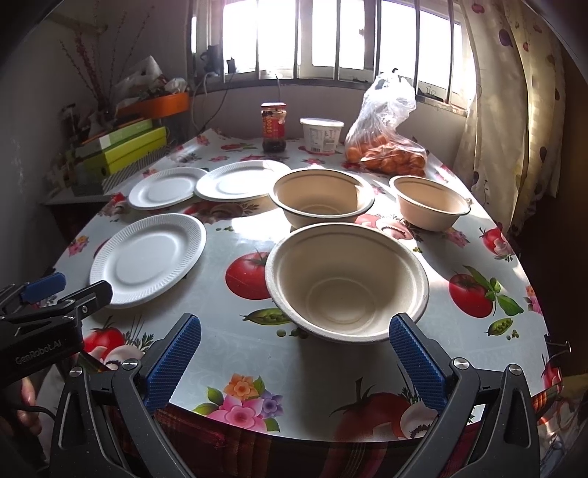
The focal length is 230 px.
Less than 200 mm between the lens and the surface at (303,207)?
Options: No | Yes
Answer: No
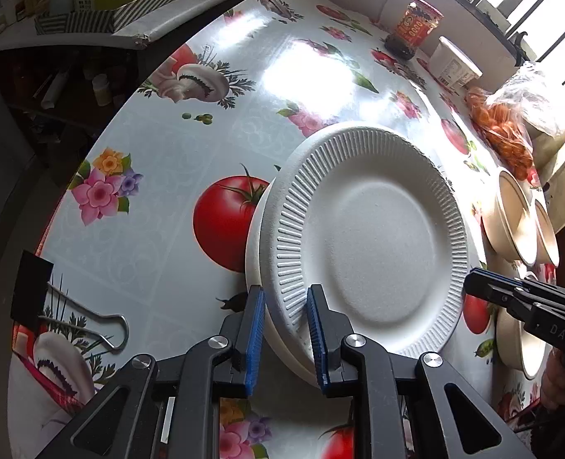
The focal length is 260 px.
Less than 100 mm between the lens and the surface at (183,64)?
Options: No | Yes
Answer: No
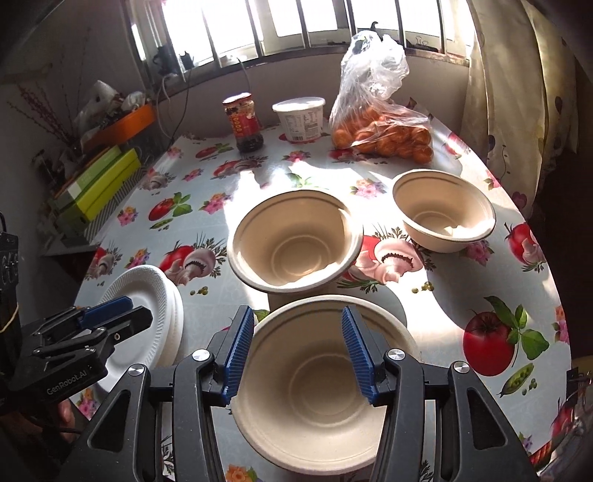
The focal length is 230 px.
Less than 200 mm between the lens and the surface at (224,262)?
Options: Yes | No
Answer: No
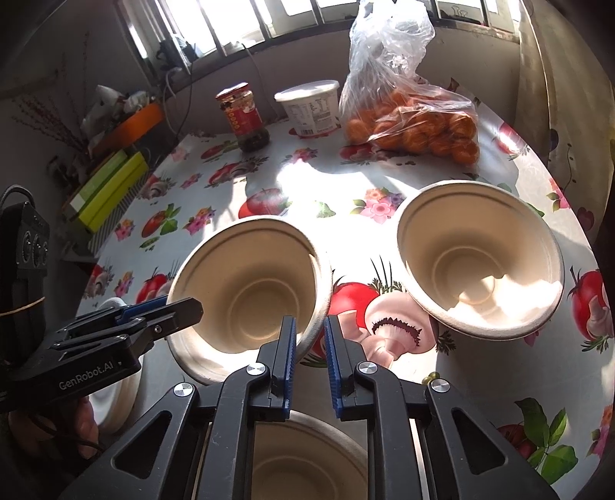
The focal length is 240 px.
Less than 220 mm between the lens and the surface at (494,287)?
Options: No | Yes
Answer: Yes
